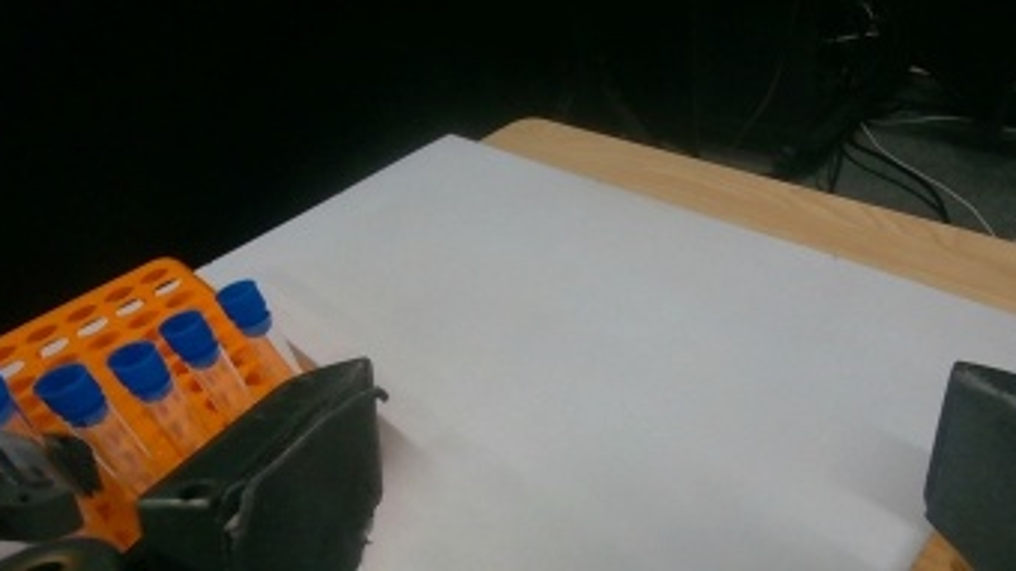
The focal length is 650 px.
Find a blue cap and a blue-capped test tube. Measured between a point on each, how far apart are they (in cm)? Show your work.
Blue cap: at (67, 387), depth ≈ 23.0 cm
Blue-capped test tube: at (186, 330), depth ≈ 24.0 cm
Offset in the image plane ≈ 4.2 cm
Depth offset = 24.0 - 23.0 = 1.0 cm
Straight-line distance = sqrt(offset in the image plane^2 + depth offset^2) = sqrt(4.2^2 + 1.0^2) = 4.3 cm
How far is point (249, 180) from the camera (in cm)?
103.9
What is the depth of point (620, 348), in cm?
37.1
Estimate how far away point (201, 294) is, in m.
0.384
